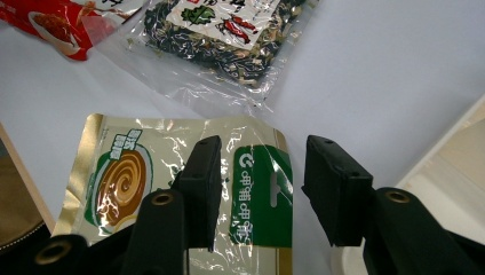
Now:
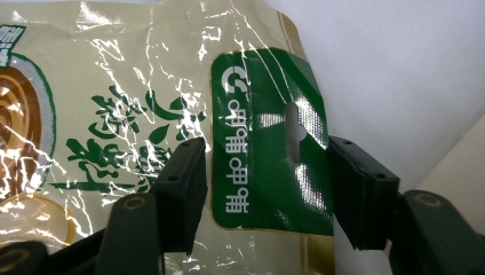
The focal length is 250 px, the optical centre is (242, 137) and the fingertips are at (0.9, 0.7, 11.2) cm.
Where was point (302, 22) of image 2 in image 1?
[287, 134]
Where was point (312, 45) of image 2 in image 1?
[292, 146]
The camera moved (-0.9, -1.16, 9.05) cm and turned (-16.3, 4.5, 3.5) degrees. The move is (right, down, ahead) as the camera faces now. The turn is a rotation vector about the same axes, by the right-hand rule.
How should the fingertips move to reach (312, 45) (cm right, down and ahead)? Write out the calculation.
Same point in image 1: (292, 146)
Lens distortion: small
Corrected for the turn = (292, 146) rotated by (16.3, -4.5, -3.5) degrees = (271, 71)
Parallax in x = 271 - 312 = -41 px
Pixels from centre = 271 - 242 = 29 px
Depth = (focal length * move right - pixels from centre * move ahead) / parallax = (250 * (-0.9) - 29 * 9.05) / (-41) = (-225 - 262.45) / (-41) = -487.45 / (-41) = 11.9 cm
Right of the camera = (x - centre x) * depth / focal length = (312 - 242) * 11.9 / 250 = 3.3 cm
Down from the camera = (y - centre y) * depth / focal length = (45 - 137) * 11.9 / 250 = -4.4 cm
Offset = (right, down, depth) - fingertips = (3.3, -4.4, 11.9) - (0.9, 0.7, 11.2) = (2.4, -5.1, 0.7) cm
Would closing now pinch that exact spot? no
